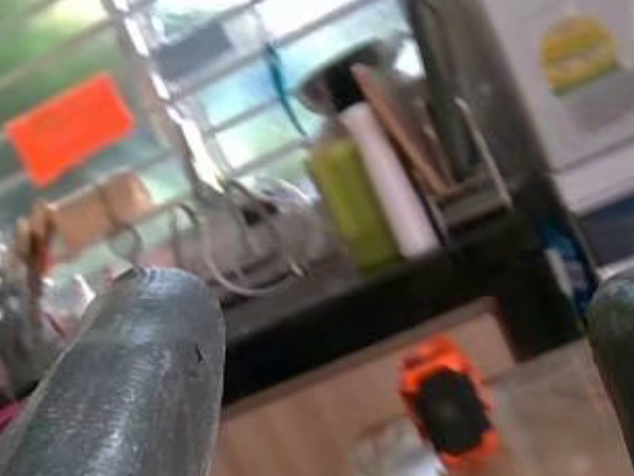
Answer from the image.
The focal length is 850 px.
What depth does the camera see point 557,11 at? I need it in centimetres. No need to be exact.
roughly 98 centimetres
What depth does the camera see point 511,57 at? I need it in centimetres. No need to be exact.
roughly 100 centimetres
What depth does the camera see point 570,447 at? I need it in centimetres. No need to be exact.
roughly 62 centimetres
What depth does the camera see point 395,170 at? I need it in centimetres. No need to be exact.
roughly 118 centimetres
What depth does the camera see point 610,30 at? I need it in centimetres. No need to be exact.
roughly 97 centimetres
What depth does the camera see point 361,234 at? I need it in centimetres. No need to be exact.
roughly 125 centimetres
